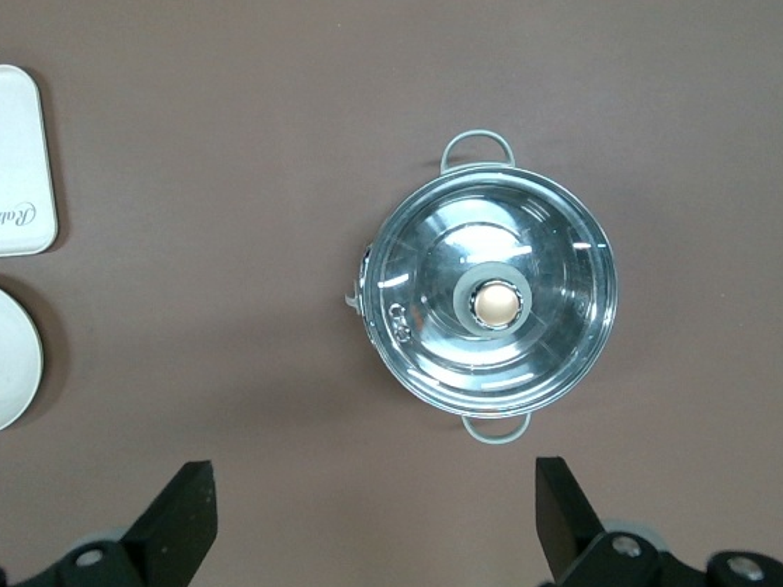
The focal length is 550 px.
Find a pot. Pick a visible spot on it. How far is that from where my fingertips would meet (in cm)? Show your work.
Where the fingertips would meet: pixel (376, 468), depth ≈ 16.4 cm
Pot: pixel (489, 302), depth ≈ 46.5 cm
Ahead = object depth - fingertip depth = 46.5 - 16.4 = 30.1 cm
Right of the fingertips ≈ 7.7 cm
Down from the fingertips ≈ -3.2 cm
Straight-line distance = sqrt(ahead^2 + right^2 + down^2) = sqrt(30.1^2 + 7.7^2 + (-3.2)^2) = 31.2 cm
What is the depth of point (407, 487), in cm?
67.4
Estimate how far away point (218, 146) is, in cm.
63.7
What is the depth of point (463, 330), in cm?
58.6
